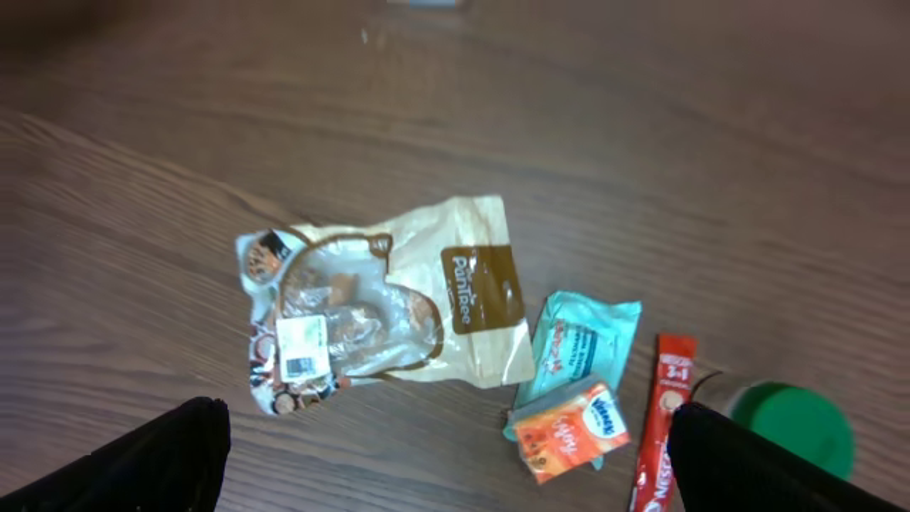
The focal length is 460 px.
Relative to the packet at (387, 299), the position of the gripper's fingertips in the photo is lower.
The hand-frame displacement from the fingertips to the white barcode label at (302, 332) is 11.8 cm left, 13.3 cm down and 22.9 cm forward.
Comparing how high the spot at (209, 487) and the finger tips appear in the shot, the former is lower.
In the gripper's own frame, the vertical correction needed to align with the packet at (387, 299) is 11.6 cm down.
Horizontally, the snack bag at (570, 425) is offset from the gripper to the right.
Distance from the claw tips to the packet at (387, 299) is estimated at 28.1 cm.
